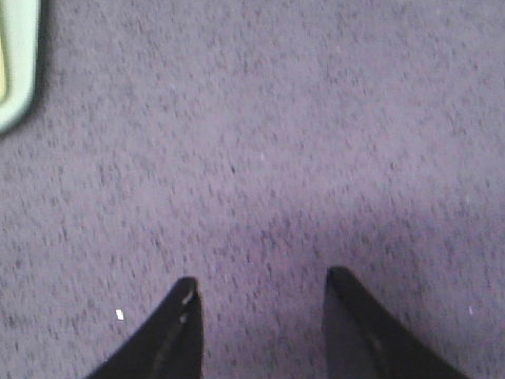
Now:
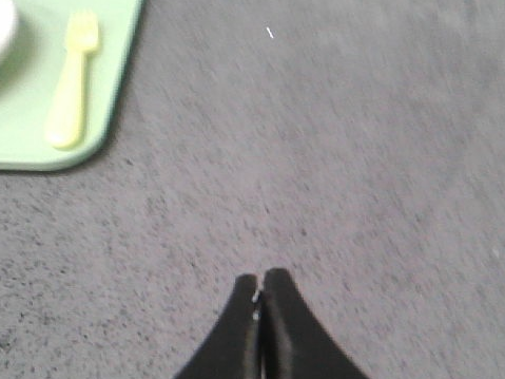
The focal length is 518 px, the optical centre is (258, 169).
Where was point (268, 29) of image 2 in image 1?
out of view
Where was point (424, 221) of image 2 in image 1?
[398, 168]
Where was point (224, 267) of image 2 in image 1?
[190, 243]
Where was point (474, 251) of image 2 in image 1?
[447, 201]
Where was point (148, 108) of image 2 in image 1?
[83, 35]
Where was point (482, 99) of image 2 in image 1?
out of view
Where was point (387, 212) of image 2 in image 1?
[360, 161]
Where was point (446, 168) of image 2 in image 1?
[424, 97]
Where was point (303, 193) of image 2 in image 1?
[270, 144]
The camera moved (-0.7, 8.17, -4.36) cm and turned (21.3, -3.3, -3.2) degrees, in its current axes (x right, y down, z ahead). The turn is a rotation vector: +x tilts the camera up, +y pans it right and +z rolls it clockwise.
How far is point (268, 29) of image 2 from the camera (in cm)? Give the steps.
Same point in image 1: out of view, so can't triangulate
Estimated depth ≈ 47.4 cm
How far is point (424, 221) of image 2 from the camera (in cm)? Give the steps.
Same point in image 1: (398, 168)
Lens distortion: small
Without the rotation = (398, 168) rotated by (-21.3, 3.3, 3.2) degrees = (437, 382)
Disparity in y = 382 − 221 = 161 px
Pixels from centre = 382 − 169 = 213 px
Depth = (focal length × move down − pixels from centre × move ahead) / disparity = (518 × 8.17 − 213 × (-4.36)) / 161 = (4232.06 − (-928.68)) / 161 = 5160.74 / 161 = 32.1 cm
